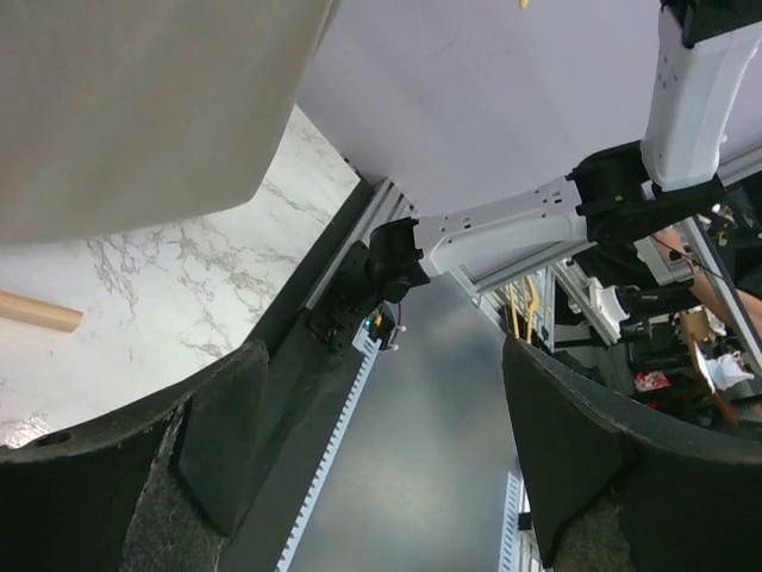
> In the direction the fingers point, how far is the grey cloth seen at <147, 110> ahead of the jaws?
22.9 cm
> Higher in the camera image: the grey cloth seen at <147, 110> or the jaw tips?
the grey cloth seen at <147, 110>
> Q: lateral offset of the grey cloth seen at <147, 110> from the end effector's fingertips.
left: 17.0 cm
